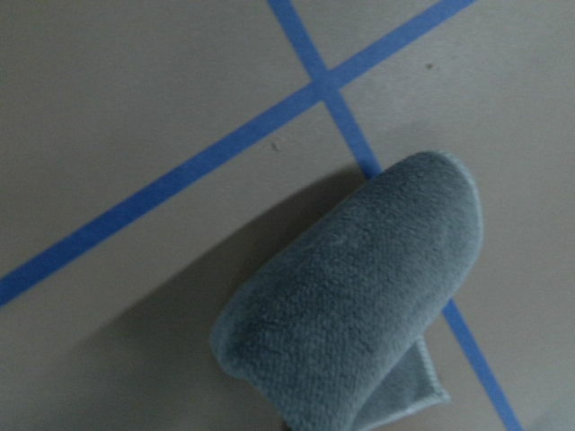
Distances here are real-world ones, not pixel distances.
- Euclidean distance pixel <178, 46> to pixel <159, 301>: 11.6 cm
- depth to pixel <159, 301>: 19.5 cm
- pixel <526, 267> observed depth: 25.7 cm
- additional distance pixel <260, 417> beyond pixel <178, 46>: 3.6 cm
